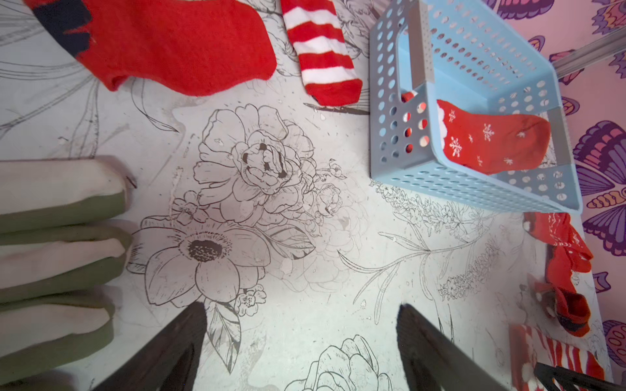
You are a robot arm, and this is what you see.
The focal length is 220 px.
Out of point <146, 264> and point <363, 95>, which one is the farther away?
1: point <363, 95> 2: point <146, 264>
1
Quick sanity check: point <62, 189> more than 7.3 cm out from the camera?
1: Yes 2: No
1
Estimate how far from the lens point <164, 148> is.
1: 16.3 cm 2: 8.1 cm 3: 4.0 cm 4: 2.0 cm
1
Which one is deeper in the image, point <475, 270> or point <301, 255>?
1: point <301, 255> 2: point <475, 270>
2
